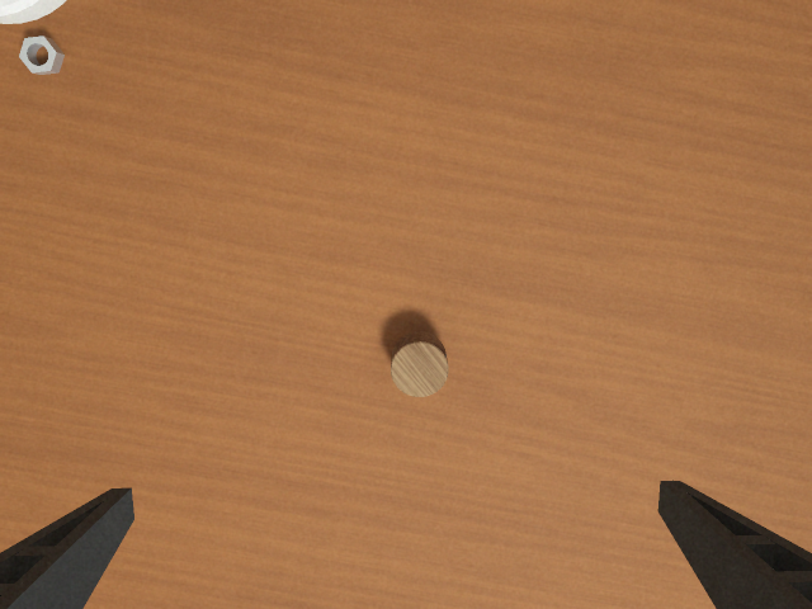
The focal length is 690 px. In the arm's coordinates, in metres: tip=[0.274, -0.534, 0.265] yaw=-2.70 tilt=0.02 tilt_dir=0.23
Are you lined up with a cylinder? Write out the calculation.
Cylinder: pixel (419, 364)
Where the gripper would land: (405, 272)
Gap right in the picture ≈ 0.006 m
Gap up in the picture ≈ -0.044 m
Picture right, in the arm's axes = (cos(yaw), sin(yaw)) = (cos(-2.70), sin(-2.70)) = (-0.904, -0.427)
Picture up, in the arm's axes = (-sin(yaw), cos(yaw)) = (0.427, -0.904)
Move = gap right × picture right + gap up × picture up = 0.006 × (-0.904, -0.427) + (-0.044) × (0.427, -0.904) = (-0.024, 0.037) m
New position = tip + move = (0.274, -0.534) + (-0.024, 0.037) = (0.250, -0.497) m
Length of the move = √((-0.024)² + 0.037²) = 0.044 m
Lined up (within 0.02 m)? 0.044 ≥ 0.02, so no
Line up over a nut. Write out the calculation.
Nut: pixel (31, 55)
Where the gripper would land: (405, 272)
Gap right in the picture ≈ -0.181 m
Gap up in the picture ≈ 0.109 m
Picture right, in the arm's axes = (cos(yaw), sin(yaw)) = (cos(-2.70), sin(-2.70)) = (-0.904, -0.427)
Picture up, in the arm's axes = (-sin(yaw), cos(yaw)) = (0.427, -0.904)
Move = gap right × picture right + gap up × picture up = -0.181 × (-0.904, -0.427) + 0.109 × (0.427, -0.904) = (0.210, -0.021) m
New position = tip + move = (0.274, -0.534) + (0.210, -0.021) = (0.484, -0.555) m
Length of the move = √(0.210² + (-0.021)²) = 0.211 m
Already lined up (within 0.02 m)? 0.211 ≥ 0.02, so no
